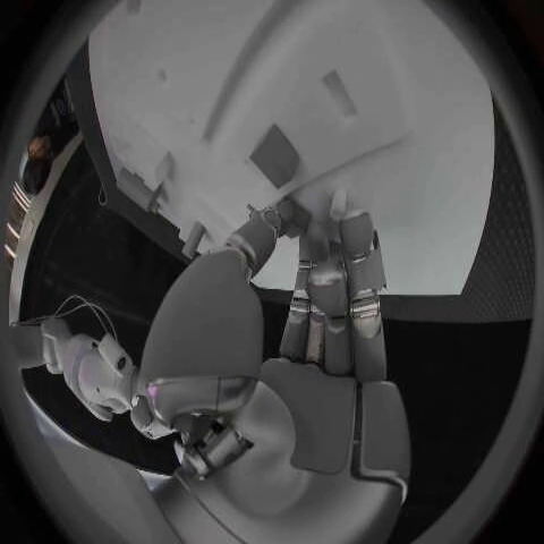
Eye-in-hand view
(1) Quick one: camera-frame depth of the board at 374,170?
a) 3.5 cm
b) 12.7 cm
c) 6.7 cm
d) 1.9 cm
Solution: c
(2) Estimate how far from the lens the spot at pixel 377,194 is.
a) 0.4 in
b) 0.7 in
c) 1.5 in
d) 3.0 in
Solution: d
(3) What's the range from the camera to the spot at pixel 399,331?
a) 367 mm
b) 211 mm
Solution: b
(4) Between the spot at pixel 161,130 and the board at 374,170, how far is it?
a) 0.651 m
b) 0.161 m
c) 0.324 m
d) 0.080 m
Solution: b
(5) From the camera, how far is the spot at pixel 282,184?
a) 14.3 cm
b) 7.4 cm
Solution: b
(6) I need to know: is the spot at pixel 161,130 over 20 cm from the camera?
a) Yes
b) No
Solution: b
